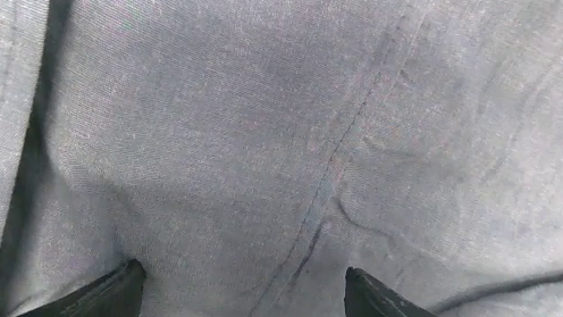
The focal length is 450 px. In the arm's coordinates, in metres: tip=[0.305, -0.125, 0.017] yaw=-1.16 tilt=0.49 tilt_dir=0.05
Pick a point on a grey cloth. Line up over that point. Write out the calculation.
Grey cloth: pixel (263, 119)
Going straight down, the gripper lands at: (239, 271)
Offset right in the picture ≈ 0.007 m
Offset up in the picture ≈ 0.051 m
Picture right, in the arm's axes = (cos(yaw), sin(yaw)) = (cos(-1.16), sin(-1.16)) = (0.399, -0.917)
Picture up, in the arm's axes = (-sin(yaw), cos(yaw)) = (0.917, 0.399)
Move = offset right * picture right + offset up * picture up = 0.007 * (0.399, -0.917) + 0.051 * (0.917, 0.399) = (0.050, 0.014) m
Goal = tip + move = (0.305, -0.125) + (0.050, 0.014) = (0.355, -0.111) m
Length of the move = sqrt(0.050^2 + 0.014^2) = 0.052 m
Lined up before moving (within 0.02 m)? 0.052 >= 0.02, so no
